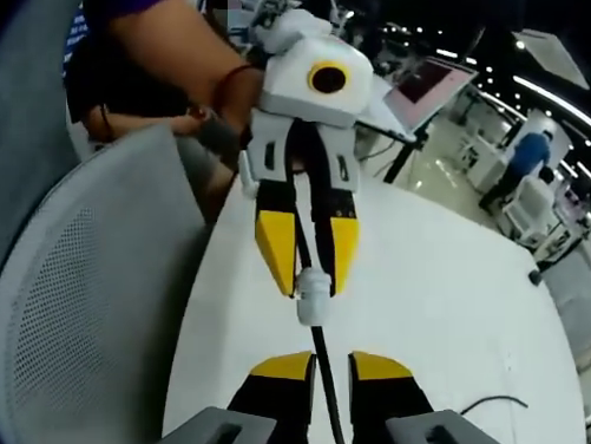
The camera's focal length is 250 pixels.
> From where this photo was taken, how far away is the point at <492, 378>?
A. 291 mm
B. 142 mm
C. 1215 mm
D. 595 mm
A
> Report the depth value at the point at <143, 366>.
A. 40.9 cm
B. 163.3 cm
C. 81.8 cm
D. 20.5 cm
D
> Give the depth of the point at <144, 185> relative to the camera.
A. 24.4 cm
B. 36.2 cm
A
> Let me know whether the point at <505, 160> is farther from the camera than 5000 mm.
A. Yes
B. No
B
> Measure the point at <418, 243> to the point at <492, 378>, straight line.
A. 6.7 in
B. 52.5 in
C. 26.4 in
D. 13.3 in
D
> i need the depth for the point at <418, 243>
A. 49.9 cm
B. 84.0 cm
A
